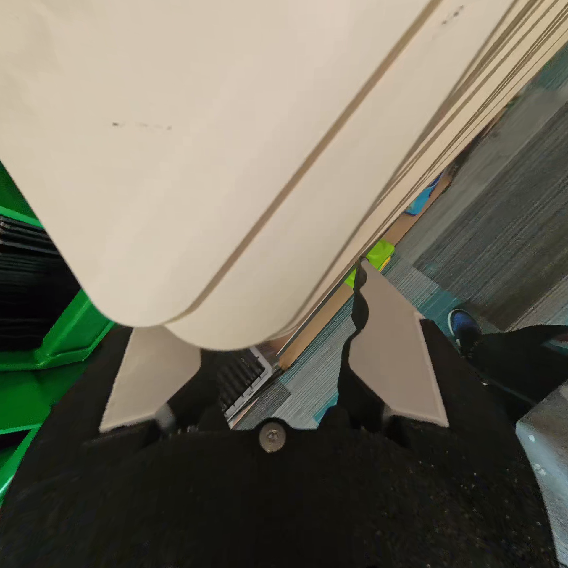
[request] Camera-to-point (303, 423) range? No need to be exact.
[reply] about 1278 millimetres
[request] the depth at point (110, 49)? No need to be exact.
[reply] about 65 millimetres
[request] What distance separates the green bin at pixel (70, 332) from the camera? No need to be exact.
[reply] about 149 millimetres
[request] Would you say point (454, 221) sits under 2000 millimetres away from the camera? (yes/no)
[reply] yes
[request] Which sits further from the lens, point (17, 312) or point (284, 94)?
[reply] point (17, 312)
